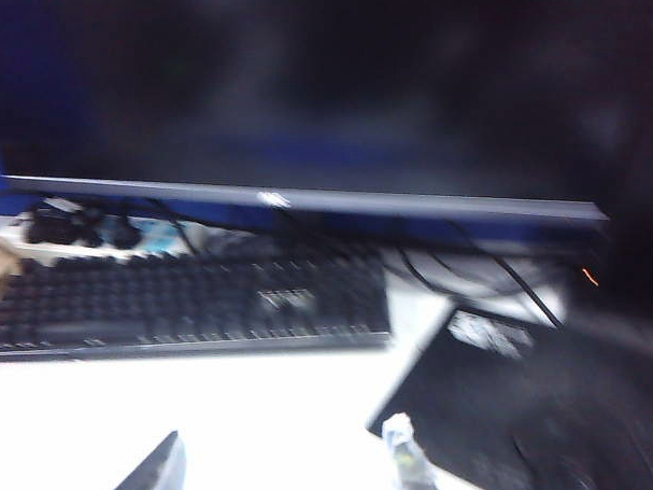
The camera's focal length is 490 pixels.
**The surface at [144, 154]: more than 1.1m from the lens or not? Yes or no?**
No

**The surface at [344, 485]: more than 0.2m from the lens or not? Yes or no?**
Yes

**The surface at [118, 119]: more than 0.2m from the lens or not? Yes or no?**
Yes

